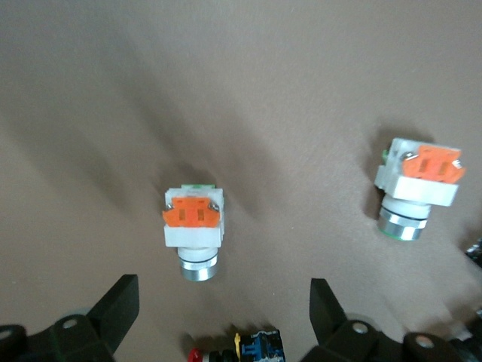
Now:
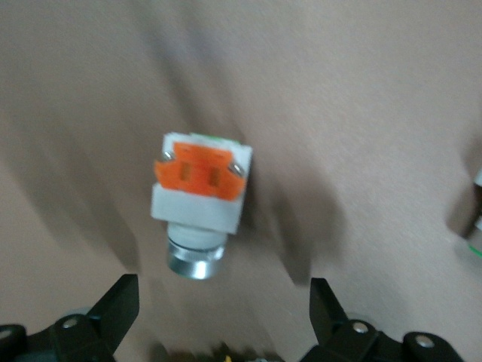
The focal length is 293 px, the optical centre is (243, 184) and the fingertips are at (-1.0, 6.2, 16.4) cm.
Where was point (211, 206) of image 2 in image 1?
[202, 233]
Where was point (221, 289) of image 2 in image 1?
[222, 285]
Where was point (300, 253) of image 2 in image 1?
[272, 249]
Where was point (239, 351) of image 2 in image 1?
[244, 328]
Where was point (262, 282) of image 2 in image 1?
[250, 274]
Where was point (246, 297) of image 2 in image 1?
[241, 287]
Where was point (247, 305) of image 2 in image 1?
[243, 293]
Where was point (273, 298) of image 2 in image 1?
[259, 285]
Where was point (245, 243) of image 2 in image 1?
[232, 249]
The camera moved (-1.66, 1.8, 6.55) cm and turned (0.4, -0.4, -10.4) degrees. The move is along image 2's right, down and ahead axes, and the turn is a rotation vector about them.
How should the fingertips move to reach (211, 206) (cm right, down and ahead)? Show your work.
In image 1: (202, 233)
Lens distortion: small
Corrected for the turn = (202, 233) rotated by (-0.4, 0.4, 10.4) degrees = (196, 227)
Disparity in y = 227 − 206 = 21 px
Pixels from centre = 227 − 184 = 43 px
Depth = (focal length × move down − pixels from centre × move ahead) ÷ disparity = (293 × 1.8 − 43 × 6.55) ÷ 21 = (527.4 − 281.65) ÷ 21 = 245.75 ÷ 21 = 11.7 cm
Right of the camera = (x − centre x) × depth ÷ focal length = (211 − 243) × 11.7 ÷ 293 = -1.3 cm
Down from the camera = (y − centre y) × depth ÷ focal length = (206 − 184) × 11.7 ÷ 293 = 0.9 cm
From the fingertips = (right, down, depth) − fingertips = (-1.3, 0.9, 11.7) − (-1.0, 6.2, 16.4) = (-0.3, -5.3, -4.7) cm
Between the fingers? no
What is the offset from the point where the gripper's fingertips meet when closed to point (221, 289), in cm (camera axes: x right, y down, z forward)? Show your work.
In image 1: (222, 285)
Lens distortion: small
Corrected for the turn = (222, 285) rotated by (-0.4, 0.4, 10.4) degrees = (206, 282)
Disparity in x = 206 − 221 = -15 px
Pixels from centre = 206 − 243 = -37 px
Depth = (focal length × move right − pixels from centre × move ahead) ÷ disparity = (293 × (-1.66) − (-37) × 6.55) ÷ (-15) = (-486.38 − (-242.35)) ÷ (-15) = -244.03 ÷ (-15) = 16.3 cm
Right of the camera = (x − centre x) × depth ÷ focal length = (221 − 243) × 16.3 ÷ 293 = -1.2 cm
Down from the camera = (y − centre y) × depth ÷ focal length = (289 − 184) × 16.3 ÷ 293 = 5.8 cm
From the fingertips = (right, down, depth) − fingertips = (-1.2, 5.8, 16.3) − (-1.0, 6.2, 16.4) = (-0.2, -0.4, -0.1) cm
Between the fingers? yes
